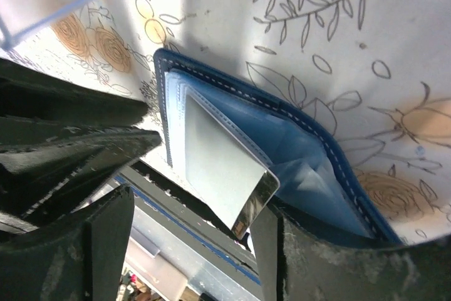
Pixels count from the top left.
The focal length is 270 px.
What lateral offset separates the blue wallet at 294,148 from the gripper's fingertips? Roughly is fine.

right: 4 centimetres

